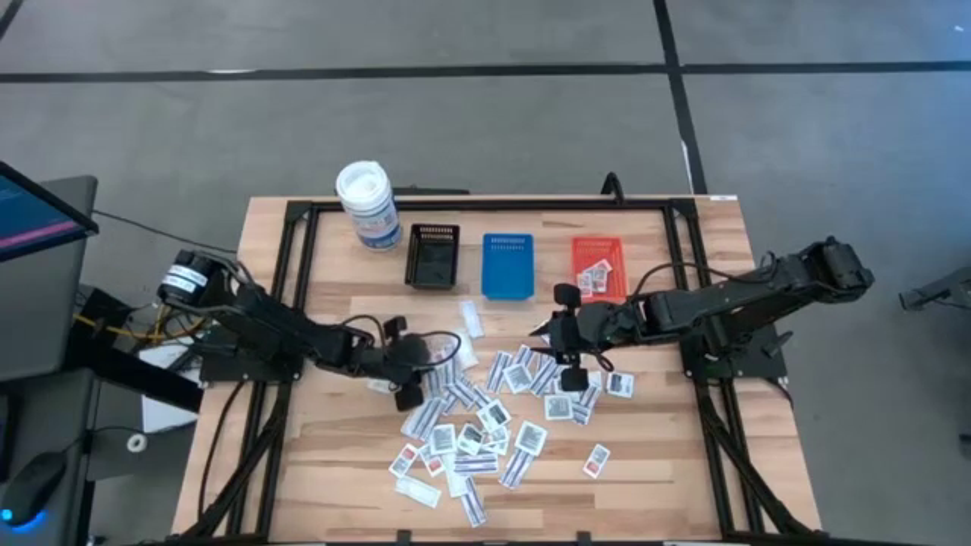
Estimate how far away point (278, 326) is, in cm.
75.0
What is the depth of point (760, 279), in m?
0.696
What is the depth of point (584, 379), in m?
0.845
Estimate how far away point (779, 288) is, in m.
0.680
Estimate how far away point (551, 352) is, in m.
0.870
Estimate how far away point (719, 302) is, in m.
0.718
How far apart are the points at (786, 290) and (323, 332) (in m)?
0.713
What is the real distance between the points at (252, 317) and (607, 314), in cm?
53.0
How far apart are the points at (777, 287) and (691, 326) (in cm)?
13.0
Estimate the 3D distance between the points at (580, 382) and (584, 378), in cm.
2.0
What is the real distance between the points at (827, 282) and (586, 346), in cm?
36.3
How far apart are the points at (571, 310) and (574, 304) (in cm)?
1.3
